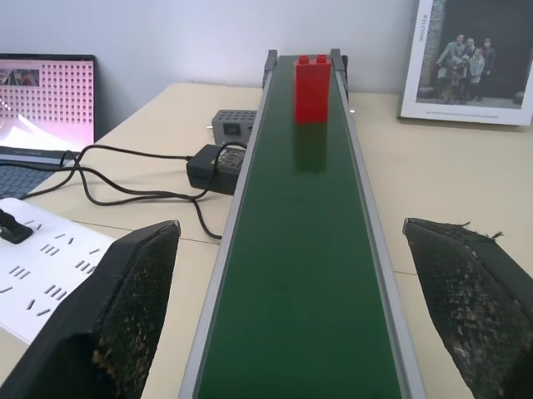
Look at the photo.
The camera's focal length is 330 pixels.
**To centre the white power strip, which direction would be productive to pan, right or left?**
Left.

**To carry something from the block at [311, 72] over to the white power strip, which direction in the camera image does the arm travel, left or right?**
Left.

